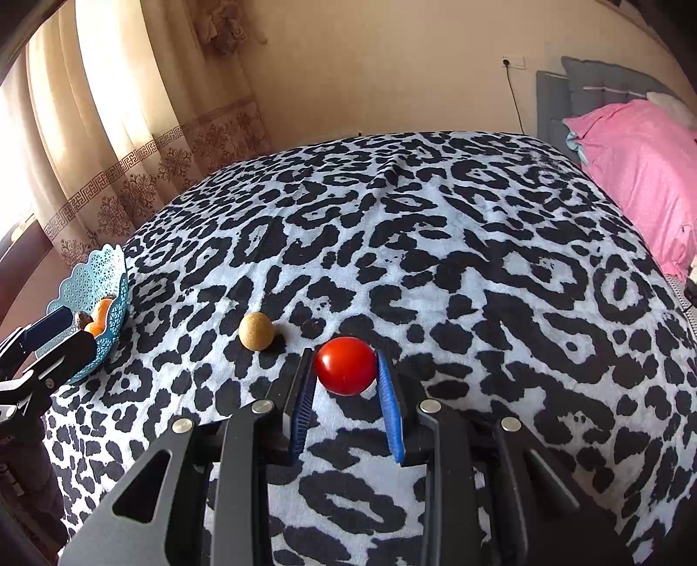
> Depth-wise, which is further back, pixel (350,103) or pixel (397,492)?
pixel (350,103)
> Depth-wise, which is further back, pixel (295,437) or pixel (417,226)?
pixel (417,226)
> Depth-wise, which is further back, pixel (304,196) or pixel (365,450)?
pixel (304,196)
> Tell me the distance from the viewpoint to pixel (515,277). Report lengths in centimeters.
17.1
